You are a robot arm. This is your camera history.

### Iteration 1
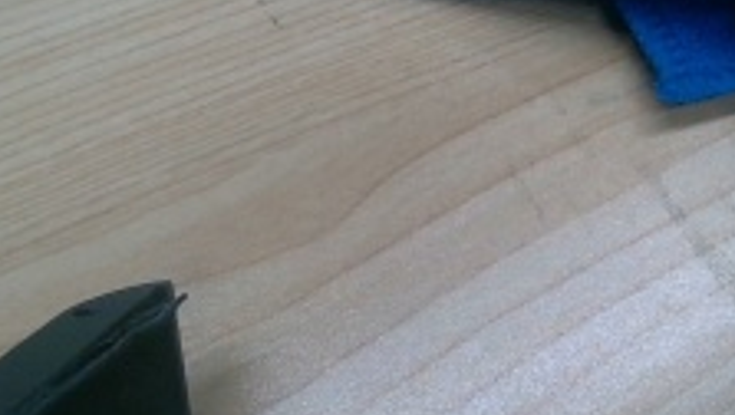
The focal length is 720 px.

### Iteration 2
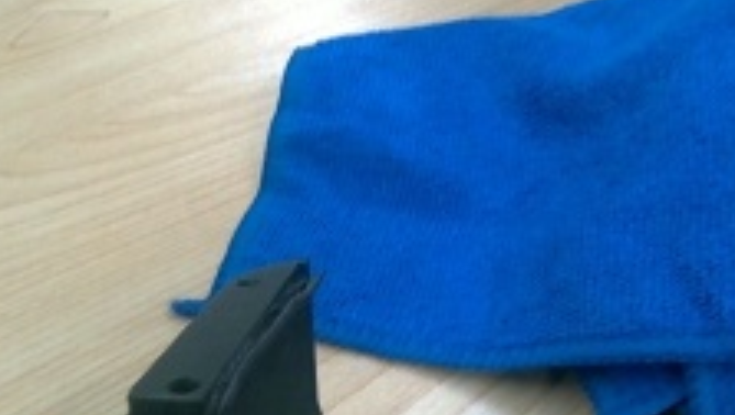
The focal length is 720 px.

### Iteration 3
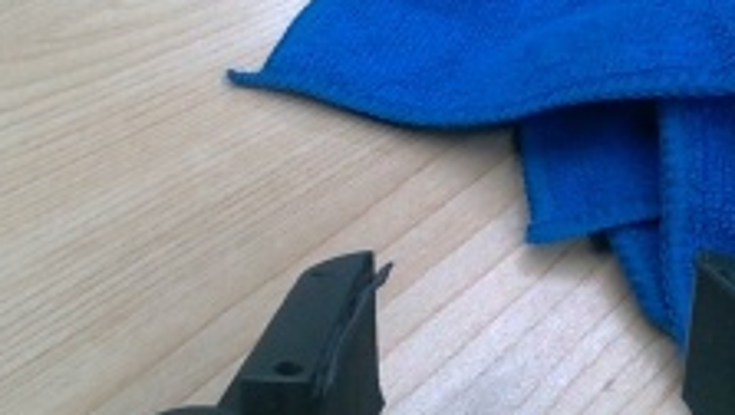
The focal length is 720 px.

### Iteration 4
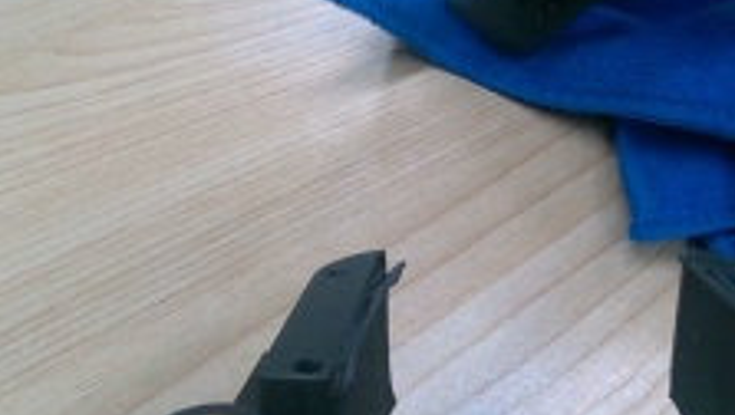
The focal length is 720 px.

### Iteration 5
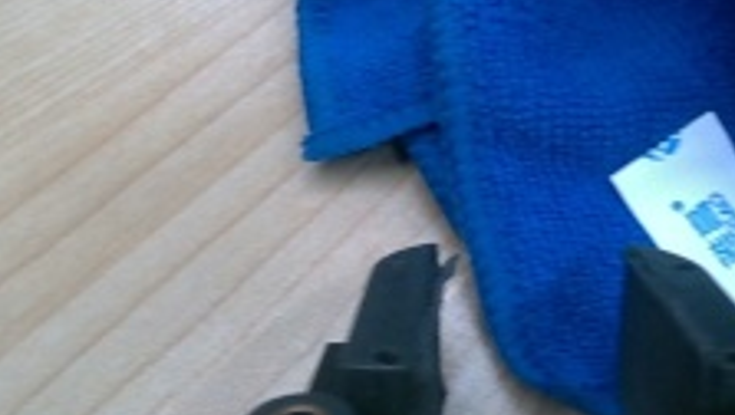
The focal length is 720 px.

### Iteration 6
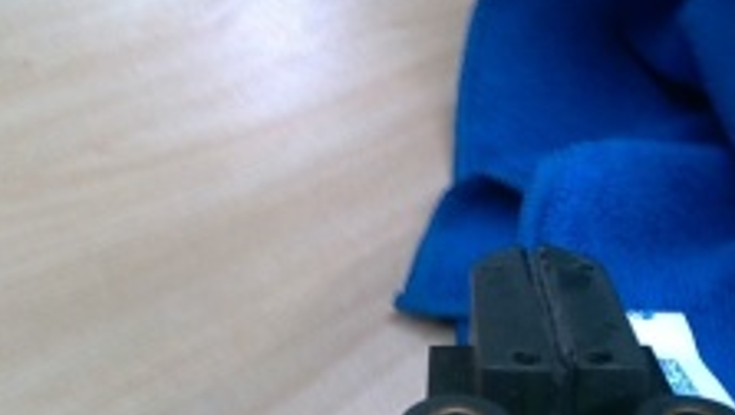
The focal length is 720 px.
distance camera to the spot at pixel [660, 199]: 204 mm
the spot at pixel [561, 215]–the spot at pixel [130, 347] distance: 118 mm
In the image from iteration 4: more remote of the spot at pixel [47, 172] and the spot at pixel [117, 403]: the spot at pixel [47, 172]
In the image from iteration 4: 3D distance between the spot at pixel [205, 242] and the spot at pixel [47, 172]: 43 mm
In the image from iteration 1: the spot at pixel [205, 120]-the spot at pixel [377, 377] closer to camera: the spot at pixel [377, 377]
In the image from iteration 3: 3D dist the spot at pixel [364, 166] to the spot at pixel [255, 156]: 26 mm
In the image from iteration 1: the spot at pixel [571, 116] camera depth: 118 mm
